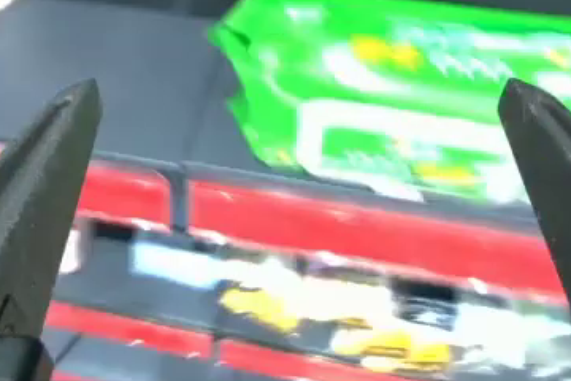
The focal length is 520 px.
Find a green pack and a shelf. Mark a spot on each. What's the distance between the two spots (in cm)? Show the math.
Green pack: at (433, 100), depth ≈ 25.8 cm
Shelf: at (84, 45), depth ≈ 40.6 cm
Difference in the image plane ≈ 22.7 cm
Depth difference = 40.6 - 25.8 = 14.8 cm
Straight-line distance = √(difference in the image plane² + depth difference²) = √(22.7² + 14.8²) = 27.1 cm
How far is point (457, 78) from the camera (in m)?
0.259
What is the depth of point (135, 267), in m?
0.744
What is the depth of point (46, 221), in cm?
9.7
